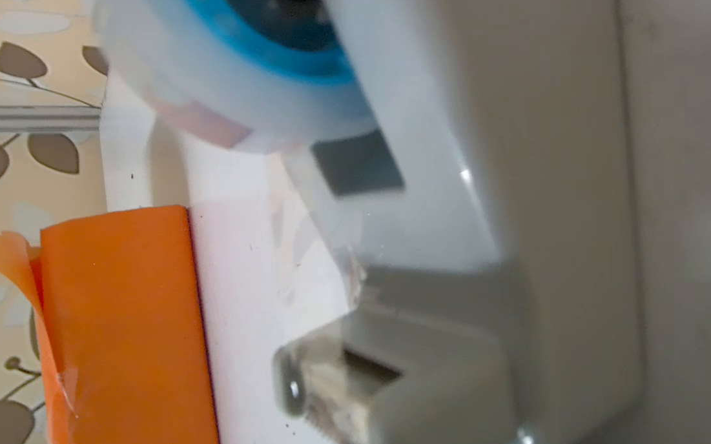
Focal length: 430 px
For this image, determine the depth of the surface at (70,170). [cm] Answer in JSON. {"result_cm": 83.1}
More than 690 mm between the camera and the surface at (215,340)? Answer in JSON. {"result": false}
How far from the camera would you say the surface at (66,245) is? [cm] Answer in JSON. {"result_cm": 27.3}
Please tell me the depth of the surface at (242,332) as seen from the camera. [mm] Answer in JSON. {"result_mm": 246}
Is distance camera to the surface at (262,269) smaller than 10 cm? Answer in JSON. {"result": false}
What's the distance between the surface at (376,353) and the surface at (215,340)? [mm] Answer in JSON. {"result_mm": 247}
